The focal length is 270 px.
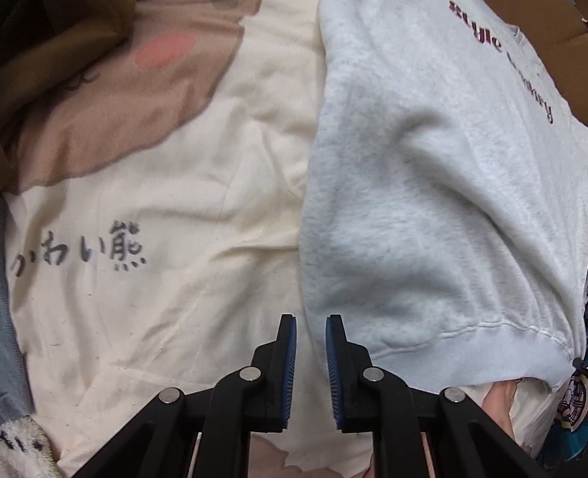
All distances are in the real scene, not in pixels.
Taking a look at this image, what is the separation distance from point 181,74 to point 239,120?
0.054 m

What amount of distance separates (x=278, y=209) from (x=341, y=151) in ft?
0.147

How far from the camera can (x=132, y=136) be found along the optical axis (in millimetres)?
124

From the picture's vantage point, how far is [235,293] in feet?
0.437

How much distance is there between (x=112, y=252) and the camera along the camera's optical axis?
121mm

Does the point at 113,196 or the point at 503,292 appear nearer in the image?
the point at 113,196

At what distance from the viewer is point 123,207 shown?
123 mm

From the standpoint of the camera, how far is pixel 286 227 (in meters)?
0.136

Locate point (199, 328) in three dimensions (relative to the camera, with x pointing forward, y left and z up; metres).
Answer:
(0.128, 0.051, -0.046)

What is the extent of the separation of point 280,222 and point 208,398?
0.092m

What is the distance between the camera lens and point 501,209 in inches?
5.80

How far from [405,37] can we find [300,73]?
0.114 m

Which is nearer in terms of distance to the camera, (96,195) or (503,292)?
(96,195)

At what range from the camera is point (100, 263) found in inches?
4.69

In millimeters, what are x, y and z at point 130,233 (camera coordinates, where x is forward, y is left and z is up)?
(124, 88, 4)

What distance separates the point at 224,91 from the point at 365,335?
0.166m

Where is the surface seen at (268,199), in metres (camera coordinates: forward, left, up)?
(0.139, 0.014, 0.021)

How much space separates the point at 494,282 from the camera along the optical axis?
154mm

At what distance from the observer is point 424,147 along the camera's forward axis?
0.140m

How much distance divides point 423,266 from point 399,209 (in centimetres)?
3.5
